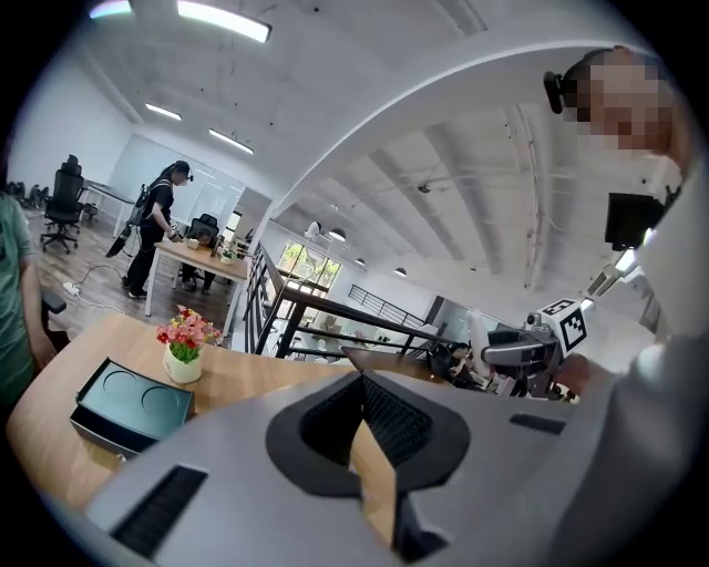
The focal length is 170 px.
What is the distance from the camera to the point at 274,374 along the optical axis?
0.58 meters

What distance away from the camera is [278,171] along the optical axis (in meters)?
3.86

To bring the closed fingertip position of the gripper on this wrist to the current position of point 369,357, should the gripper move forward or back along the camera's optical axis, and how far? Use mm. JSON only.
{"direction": "forward", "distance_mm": 1164}

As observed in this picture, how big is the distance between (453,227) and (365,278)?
396.2 centimetres

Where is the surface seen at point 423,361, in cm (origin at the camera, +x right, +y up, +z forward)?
(80.4, -91.2, 183.5)

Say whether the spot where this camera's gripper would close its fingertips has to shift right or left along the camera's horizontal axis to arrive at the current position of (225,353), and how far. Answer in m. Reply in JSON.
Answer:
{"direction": "left", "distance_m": 0.520}

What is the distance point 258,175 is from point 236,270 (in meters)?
3.83

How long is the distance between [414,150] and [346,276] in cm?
522.1

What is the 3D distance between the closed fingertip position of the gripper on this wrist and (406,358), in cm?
179.2

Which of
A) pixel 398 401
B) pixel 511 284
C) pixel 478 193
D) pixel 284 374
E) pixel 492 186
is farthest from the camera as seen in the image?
pixel 511 284

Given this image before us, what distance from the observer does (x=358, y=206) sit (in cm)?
486.3

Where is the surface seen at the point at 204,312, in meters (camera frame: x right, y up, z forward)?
(-2.014, -0.354, 1.737)

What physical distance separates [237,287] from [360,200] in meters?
4.08

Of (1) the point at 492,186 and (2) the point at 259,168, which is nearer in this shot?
(1) the point at 492,186

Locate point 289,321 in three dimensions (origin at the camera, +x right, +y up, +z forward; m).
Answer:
(-0.437, -0.232, 1.028)

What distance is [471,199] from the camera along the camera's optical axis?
2.62 meters

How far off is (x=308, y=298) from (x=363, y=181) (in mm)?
3915

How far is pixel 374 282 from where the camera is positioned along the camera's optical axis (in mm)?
6899

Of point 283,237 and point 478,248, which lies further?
point 283,237

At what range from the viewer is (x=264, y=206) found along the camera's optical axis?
4.30 meters

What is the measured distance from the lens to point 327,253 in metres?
6.74

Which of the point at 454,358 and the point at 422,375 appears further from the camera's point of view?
the point at 454,358

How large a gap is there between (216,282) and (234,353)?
3273 mm

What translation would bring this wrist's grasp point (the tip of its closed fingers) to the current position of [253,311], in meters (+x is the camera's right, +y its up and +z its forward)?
(-1.138, -0.226, 1.526)

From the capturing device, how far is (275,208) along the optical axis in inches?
174.56

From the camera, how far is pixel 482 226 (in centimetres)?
312.8

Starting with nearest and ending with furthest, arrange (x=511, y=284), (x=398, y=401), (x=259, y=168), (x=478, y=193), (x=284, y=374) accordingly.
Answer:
(x=398, y=401) → (x=284, y=374) → (x=478, y=193) → (x=259, y=168) → (x=511, y=284)
